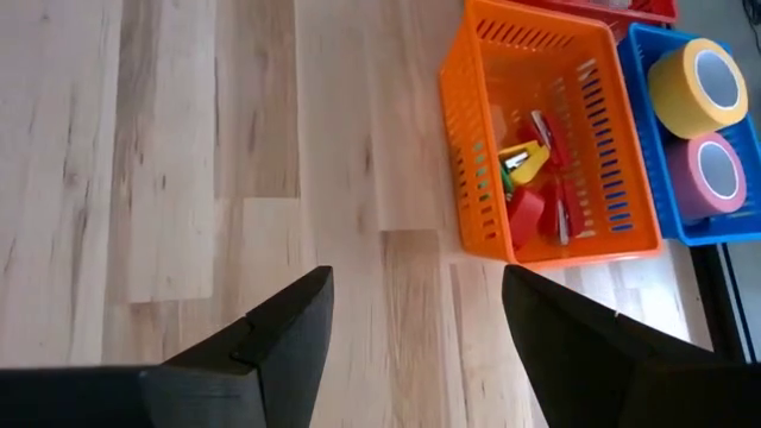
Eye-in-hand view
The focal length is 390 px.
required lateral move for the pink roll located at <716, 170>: right
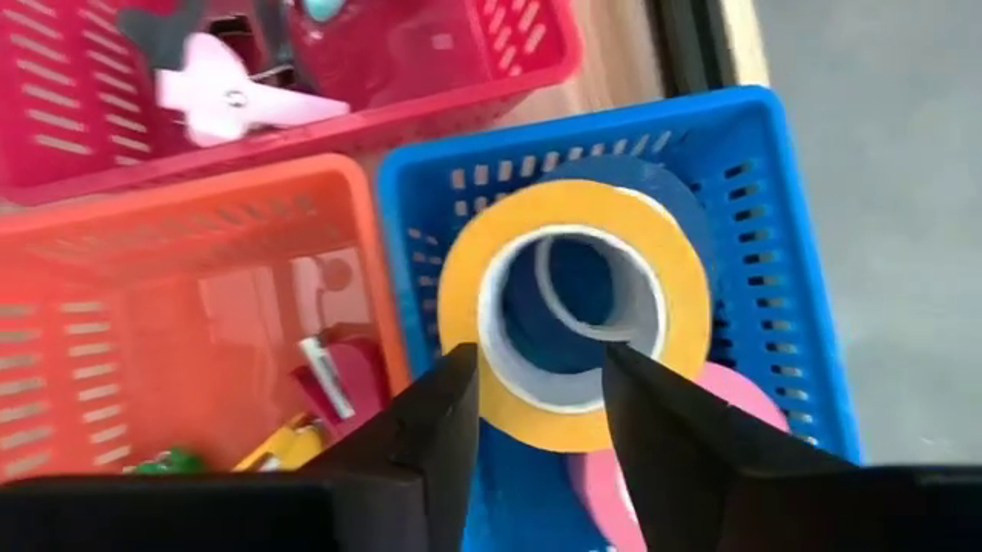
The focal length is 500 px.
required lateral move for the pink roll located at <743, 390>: right
